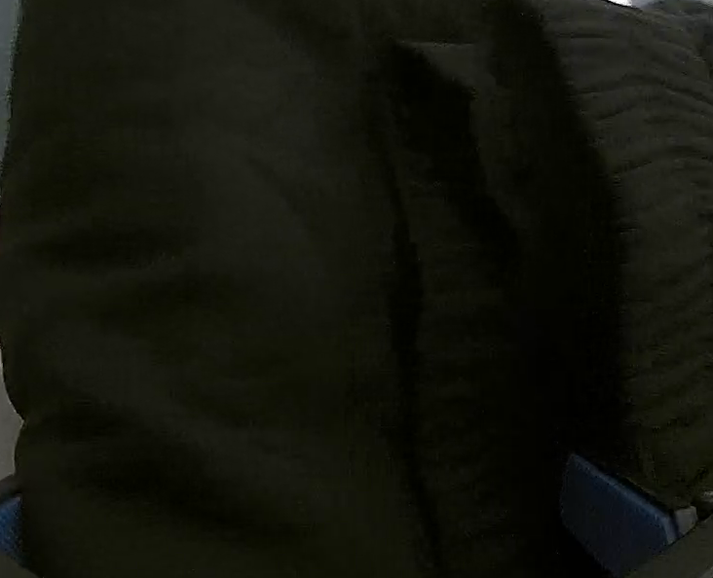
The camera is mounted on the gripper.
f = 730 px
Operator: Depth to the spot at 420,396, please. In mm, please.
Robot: About 138 millimeters from the camera.
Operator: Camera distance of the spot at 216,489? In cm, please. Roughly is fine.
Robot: I'd estimate 11 centimeters.
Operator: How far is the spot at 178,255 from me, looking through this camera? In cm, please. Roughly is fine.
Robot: The depth is 13 centimeters.
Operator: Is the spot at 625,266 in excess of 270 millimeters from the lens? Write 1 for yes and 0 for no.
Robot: 0
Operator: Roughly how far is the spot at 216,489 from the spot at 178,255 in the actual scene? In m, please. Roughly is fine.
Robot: 0.04 meters
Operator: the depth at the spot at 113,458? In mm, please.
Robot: The camera is 113 millimeters from the spot at 113,458.
